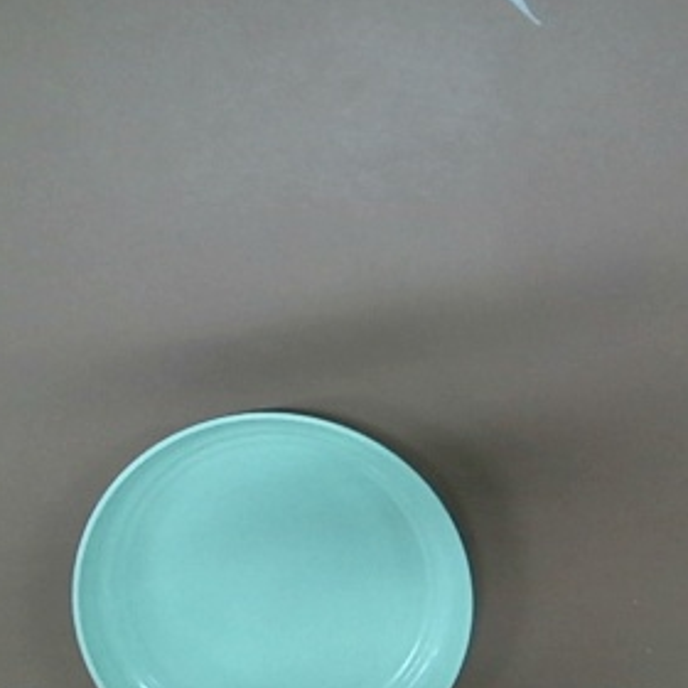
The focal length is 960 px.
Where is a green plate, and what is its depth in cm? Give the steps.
Location: (273, 590)
Edges: (74, 599), (470, 599)
Apparent span = 470 - 74 = 396 px
Real span ≈ 19.7 cm
Depth = focal length × real span / apparent span = 960 × 19.7 / 396 = 47.8 cm
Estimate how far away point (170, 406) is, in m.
0.481
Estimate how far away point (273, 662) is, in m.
0.496
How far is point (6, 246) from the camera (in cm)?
46.7
